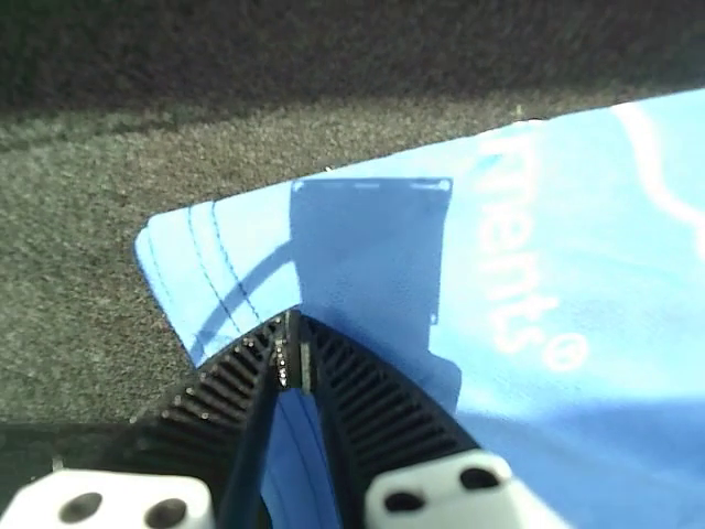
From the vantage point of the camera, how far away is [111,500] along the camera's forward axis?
2.77 inches

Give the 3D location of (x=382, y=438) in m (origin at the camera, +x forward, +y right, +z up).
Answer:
(0.089, 0.008, -0.032)

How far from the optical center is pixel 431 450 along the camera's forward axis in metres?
0.087

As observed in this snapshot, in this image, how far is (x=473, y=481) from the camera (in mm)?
79

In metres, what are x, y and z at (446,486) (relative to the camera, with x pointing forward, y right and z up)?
(0.075, 0.016, -0.034)

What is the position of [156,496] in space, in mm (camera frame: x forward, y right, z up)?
(71, -26, -34)

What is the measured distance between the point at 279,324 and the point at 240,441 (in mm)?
43

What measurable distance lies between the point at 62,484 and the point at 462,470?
6.0cm

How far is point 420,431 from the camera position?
0.091 metres

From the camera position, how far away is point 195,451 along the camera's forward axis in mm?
85

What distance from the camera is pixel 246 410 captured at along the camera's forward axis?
98 mm

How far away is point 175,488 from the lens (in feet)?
0.238

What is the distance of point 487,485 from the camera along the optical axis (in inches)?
3.08

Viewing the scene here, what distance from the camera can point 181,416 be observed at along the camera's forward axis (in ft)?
0.304
